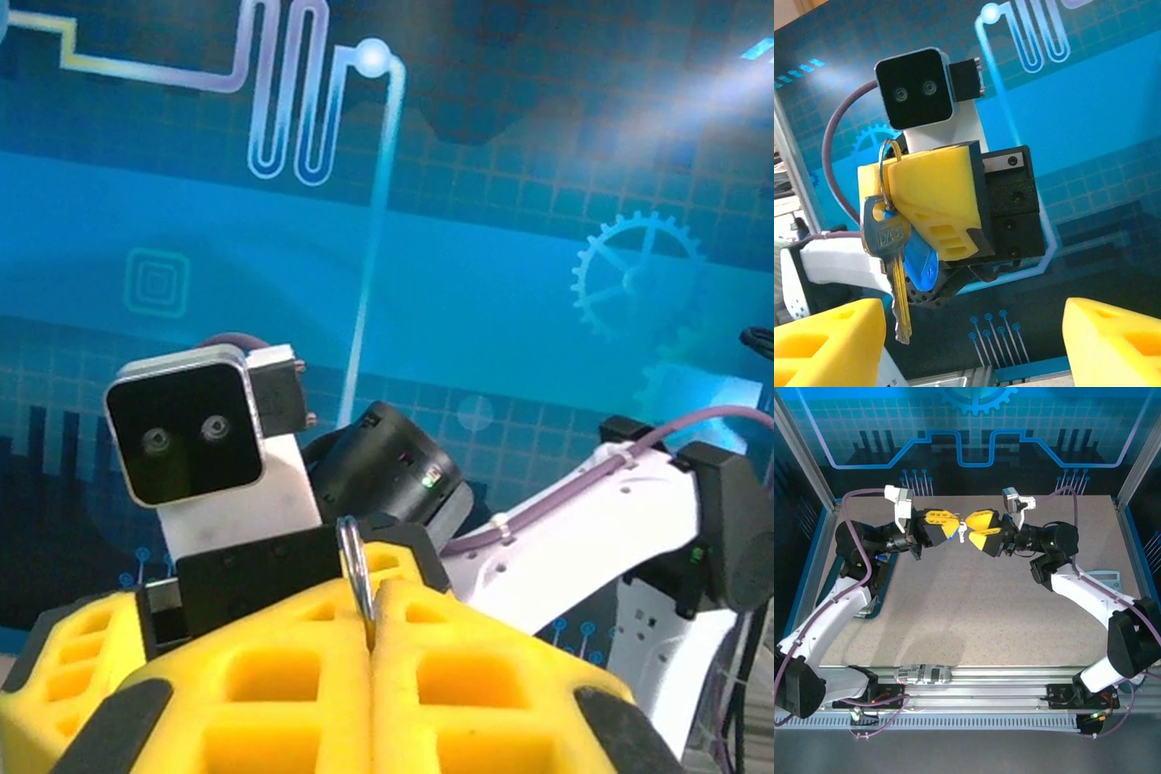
The point at (519, 370) vs the point at (574, 660), which is nearer the lens? Reply in plain English. It looks like the point at (574, 660) is nearer.
Depth-wise, the point at (536, 196) or the point at (571, 597): which comes first? Reply in plain English. The point at (571, 597) is closer.
How far away from the viewer does the point at (80, 100) sit? Reply in plain English. It's roughly 26.9 inches from the lens.
Compute the depth of the point at (41, 585) in camera coordinates. Reply in plain English. That's 31.3 inches.
Is it more than 40 inches from the camera to the point at (715, 196)? (yes/no) No.
dist the point at (519, 370) to the point at (574, 660)? Reply in plain English. Best guess: 27.2 inches.
